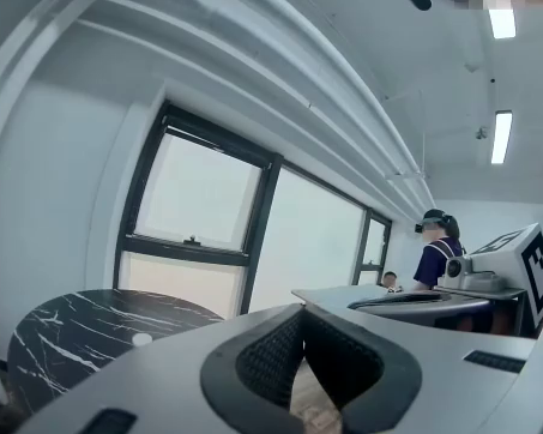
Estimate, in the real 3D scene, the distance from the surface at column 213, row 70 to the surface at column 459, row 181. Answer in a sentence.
It's about 4.34 metres.
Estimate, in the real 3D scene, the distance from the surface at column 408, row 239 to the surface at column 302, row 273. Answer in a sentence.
It's about 2.31 metres.
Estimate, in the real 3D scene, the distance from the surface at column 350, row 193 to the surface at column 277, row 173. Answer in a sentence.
It's about 1.04 metres.
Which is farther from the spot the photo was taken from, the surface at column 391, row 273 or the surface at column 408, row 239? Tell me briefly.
The surface at column 408, row 239.
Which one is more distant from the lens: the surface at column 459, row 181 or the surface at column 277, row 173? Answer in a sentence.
The surface at column 459, row 181 is the farther one.
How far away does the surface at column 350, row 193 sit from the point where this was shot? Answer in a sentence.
I'd say 2.00 metres.
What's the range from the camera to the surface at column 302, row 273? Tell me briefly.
1.76 metres from the camera.
